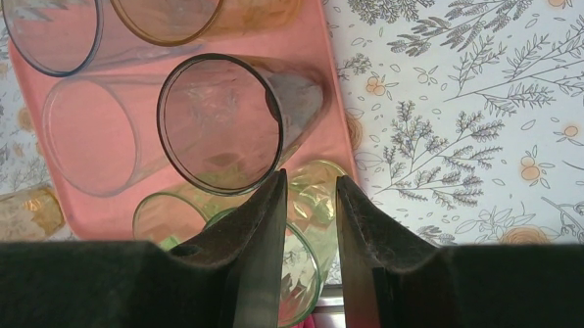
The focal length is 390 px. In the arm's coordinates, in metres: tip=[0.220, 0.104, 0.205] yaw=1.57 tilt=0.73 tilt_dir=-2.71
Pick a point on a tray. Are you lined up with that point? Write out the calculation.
Tray: pixel (94, 217)
Where the gripper would land if lowered vertically: (394, 108)
Error right in the image ≈ -0.357 m
Error up in the image ≈ -0.156 m
Image right, in the arm's axes = (cos(yaw), sin(yaw)) = (cos(1.57), sin(1.57)) = (0.001, 1.000)
Image up, in the arm's axes = (-sin(yaw), cos(yaw)) = (-1.000, 0.001)
Move = error right * image right + error up * image up = -0.357 * (0.001, 1.000) + (-0.156) * (-1.000, 0.001) = (0.156, -0.357) m
Target = tip + move = (0.220, 0.104) + (0.156, -0.357) = (0.376, -0.253) m
Distance to move = sqrt(0.156^2 + (-0.357)^2) = 0.390 m
Lined up (within 0.02 m)? 0.390 >= 0.02, so no
